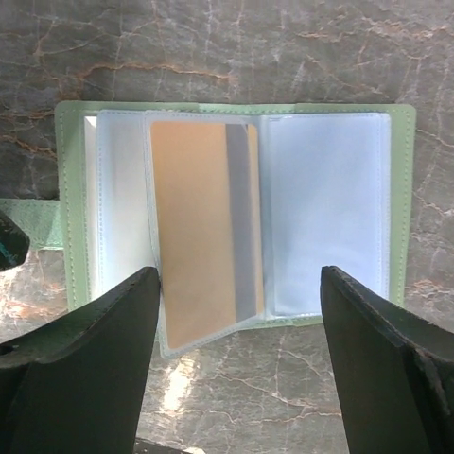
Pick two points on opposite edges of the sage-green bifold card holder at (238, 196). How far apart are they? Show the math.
Physical span ≈ 16.5 cm
Opposite edges: (61, 228), (407, 231)
Span in the image = √((407 - 61)² + (231 - 228)²) = 346 px
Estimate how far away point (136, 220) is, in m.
0.176
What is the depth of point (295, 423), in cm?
21.0
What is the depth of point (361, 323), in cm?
9.8
